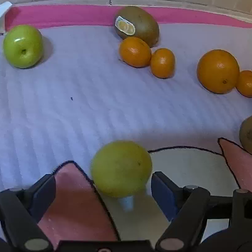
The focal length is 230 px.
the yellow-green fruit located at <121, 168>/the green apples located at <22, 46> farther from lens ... The green apples.
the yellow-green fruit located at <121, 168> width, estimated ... 4.4 cm.
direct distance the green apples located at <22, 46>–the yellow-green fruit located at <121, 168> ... 16.4 cm.
